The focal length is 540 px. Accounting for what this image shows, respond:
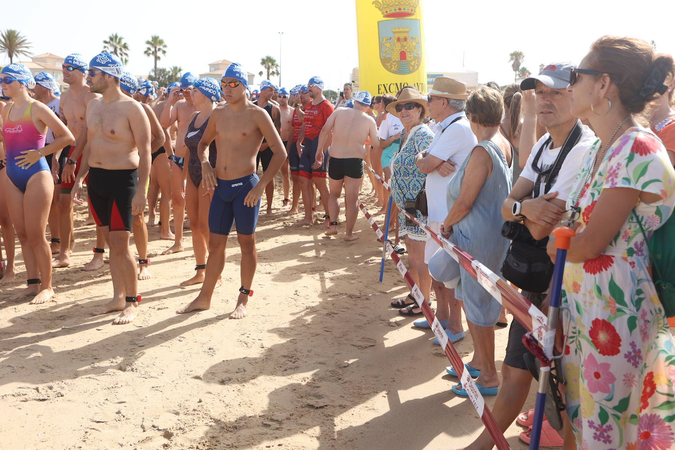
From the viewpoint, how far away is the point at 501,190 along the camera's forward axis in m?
3.27

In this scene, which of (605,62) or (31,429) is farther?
(31,429)

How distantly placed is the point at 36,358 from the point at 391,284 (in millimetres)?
3577

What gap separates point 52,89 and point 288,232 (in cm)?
402

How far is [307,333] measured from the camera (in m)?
4.67

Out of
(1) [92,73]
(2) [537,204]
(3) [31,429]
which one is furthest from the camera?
(1) [92,73]

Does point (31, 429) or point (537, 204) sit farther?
point (31, 429)

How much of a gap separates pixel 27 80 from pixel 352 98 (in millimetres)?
4755

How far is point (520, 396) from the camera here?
256 cm

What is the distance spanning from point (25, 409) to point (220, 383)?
1197 millimetres

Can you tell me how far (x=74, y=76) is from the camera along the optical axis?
6273 millimetres

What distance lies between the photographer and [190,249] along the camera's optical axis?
7.63 metres

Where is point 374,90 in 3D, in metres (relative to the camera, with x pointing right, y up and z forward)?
(0.69, 2.55, 10.13)

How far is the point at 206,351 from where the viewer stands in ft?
13.9

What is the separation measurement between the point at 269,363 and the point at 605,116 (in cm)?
297

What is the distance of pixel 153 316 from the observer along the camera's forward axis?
16.5 feet

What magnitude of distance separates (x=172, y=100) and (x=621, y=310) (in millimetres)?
8612

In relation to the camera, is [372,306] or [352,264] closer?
[372,306]

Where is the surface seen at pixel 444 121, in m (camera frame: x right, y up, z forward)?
(0.81, 0.79, 4.06)

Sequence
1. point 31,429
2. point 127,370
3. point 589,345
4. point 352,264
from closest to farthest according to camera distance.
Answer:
point 589,345, point 31,429, point 127,370, point 352,264

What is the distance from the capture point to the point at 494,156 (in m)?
3.18

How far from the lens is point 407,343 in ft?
14.6

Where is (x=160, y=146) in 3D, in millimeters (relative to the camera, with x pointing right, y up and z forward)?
(-2086, 931, 6320)
